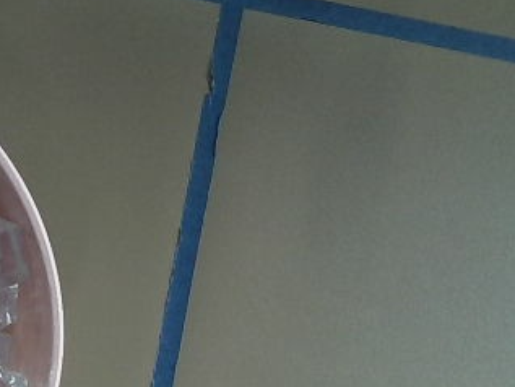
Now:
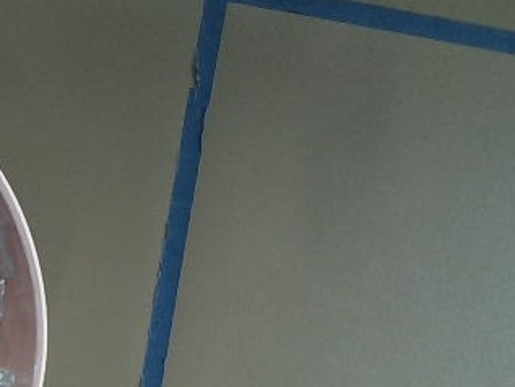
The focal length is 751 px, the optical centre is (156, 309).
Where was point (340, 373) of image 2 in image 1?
[350, 380]
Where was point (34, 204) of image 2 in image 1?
[48, 207]
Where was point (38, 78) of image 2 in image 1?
[53, 83]
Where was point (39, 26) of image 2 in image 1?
[56, 31]
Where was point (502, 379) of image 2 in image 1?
out of view
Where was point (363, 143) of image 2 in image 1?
[376, 152]
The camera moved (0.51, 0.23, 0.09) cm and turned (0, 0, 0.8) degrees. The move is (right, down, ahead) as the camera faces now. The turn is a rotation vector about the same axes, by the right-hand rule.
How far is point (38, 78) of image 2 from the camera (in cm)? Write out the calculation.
Same point in image 1: (53, 83)
Lens distortion: small
With the camera's turn undone = (53, 83) rotated by (0, 0, -0.8) degrees = (50, 84)
Disparity in x = 50 − 38 = 12 px
Pixels from centre = 50 − 156 = -106 px
Depth = (focal length × move right − pixels from centre × move ahead) / disparity = (751 × 0.51 − (-106) × 0.09) / 12 = (383.01 − (-9.54)) / 12 = 392.55 / 12 = 32.7 cm
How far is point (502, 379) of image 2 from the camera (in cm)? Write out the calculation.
Same point in image 1: out of view, so can't triangulate
Estimated depth ≈ 35.9 cm
